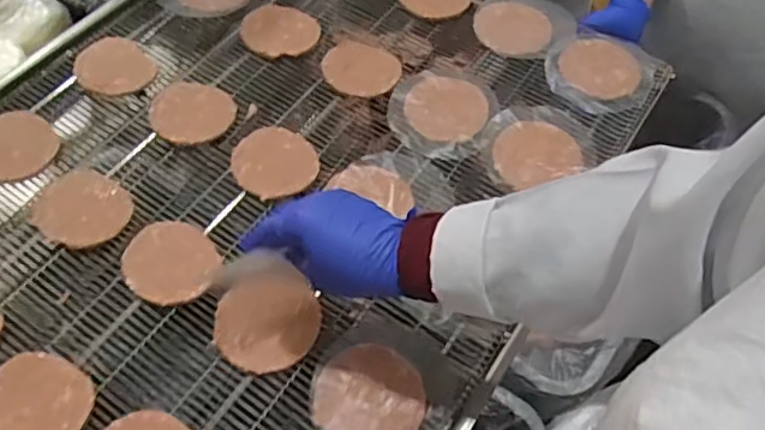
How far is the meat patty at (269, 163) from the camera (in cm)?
69.4
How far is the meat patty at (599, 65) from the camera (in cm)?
77.9
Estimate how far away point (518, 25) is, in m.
0.81
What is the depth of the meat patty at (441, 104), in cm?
74.4
